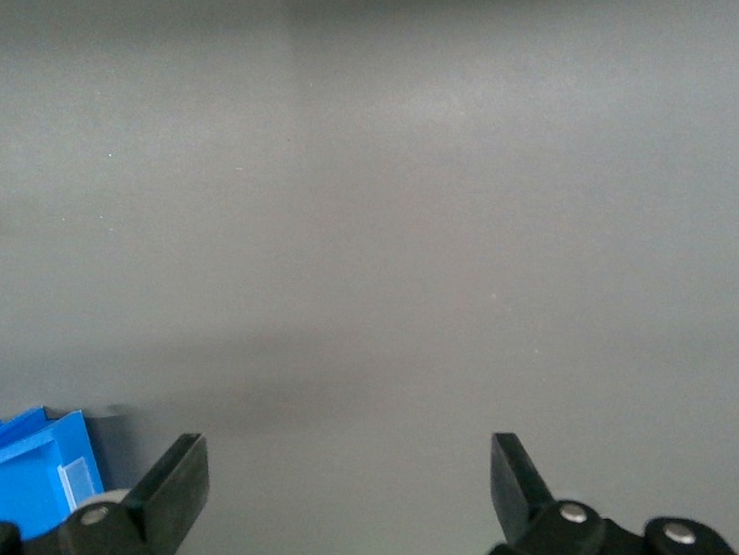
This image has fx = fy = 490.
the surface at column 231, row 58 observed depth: 51.1 centimeters
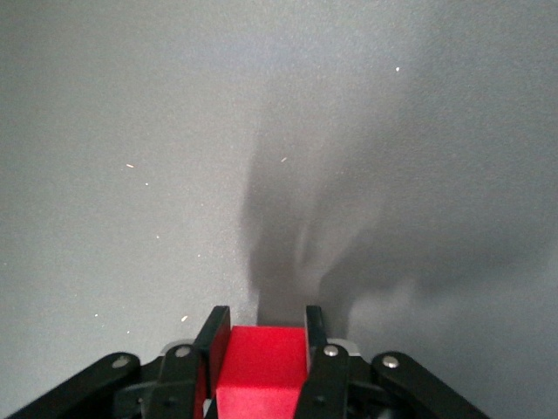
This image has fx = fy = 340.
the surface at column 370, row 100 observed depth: 14.5 centimeters
